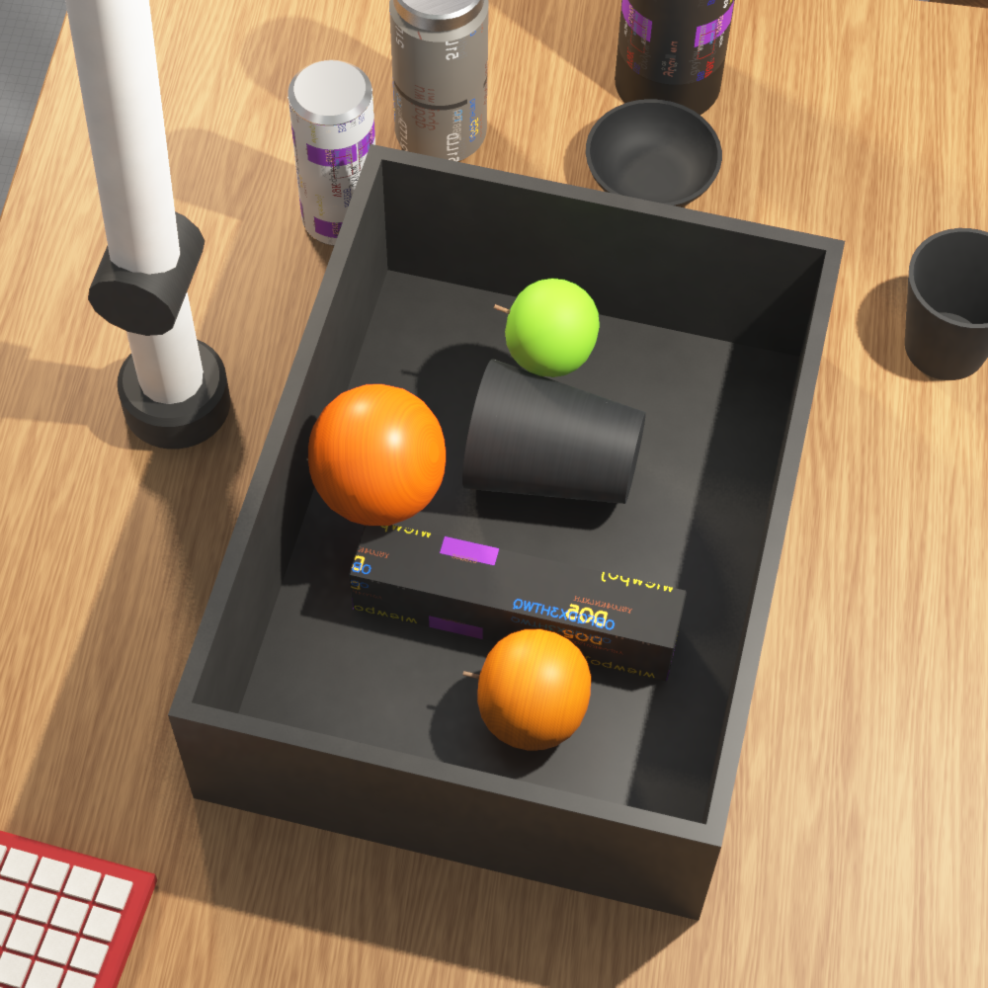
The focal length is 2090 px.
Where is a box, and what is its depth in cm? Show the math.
Position in the image: (516, 598)
Endpoints: (352, 562), (677, 636)
Size in pixels = √((677 - 352)² + (636 - 562)²) = 333 px
Real size ≈ 19.6 cm
Distance from the camera = focal length · real size / size in pixels = 2090 · 19.6 / 333 = 123.0 cm
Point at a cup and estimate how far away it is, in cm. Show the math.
Position in the image: (549, 439)
Endpoints: (470, 422), (637, 457)
Size in pixels = √((637 - 470)² + (457 - 422)²) = 171 px
Real size ≈ 10.3 cm
Distance from the camera = focal length · real size / size in pixels = 2090 · 10.3 / 171 = 125.9 cm
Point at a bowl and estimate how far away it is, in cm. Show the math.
Position in the image: (654, 152)
Endpoints: (588, 136), (720, 163)
Size in pixels = √((720 - 588)² + (163 - 136)²) = 135 px
Real size ≈ 9.2 cm
Distance from the camera = focal length · real size / size in pixels = 2090 · 9.2 / 135 = 142.4 cm
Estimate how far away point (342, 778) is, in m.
1.127
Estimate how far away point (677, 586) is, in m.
1.284
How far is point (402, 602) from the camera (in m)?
1.247
